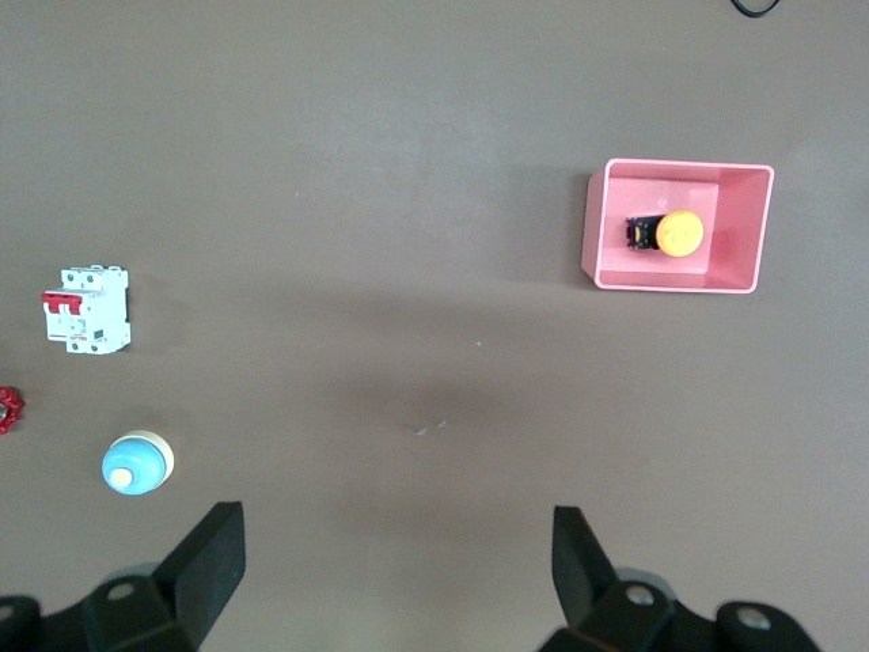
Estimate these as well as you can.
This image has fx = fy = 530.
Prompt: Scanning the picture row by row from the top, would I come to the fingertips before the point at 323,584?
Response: Yes

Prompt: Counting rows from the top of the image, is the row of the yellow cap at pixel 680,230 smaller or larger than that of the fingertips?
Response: Smaller

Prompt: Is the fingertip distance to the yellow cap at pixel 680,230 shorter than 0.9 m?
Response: Yes

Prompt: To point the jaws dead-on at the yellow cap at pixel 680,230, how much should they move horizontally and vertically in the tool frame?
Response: 0.215 m right / 0.109 m up

